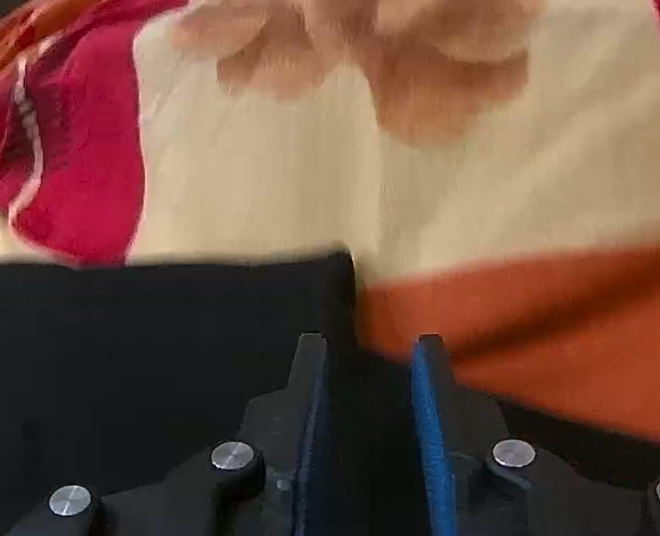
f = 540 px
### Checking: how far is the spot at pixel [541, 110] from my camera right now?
17.0 cm

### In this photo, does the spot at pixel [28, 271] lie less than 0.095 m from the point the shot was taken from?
no

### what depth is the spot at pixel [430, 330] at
17.0 cm

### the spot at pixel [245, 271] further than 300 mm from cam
no

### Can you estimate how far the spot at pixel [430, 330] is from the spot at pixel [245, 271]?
7.2 cm

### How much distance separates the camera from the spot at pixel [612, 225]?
15.6 cm

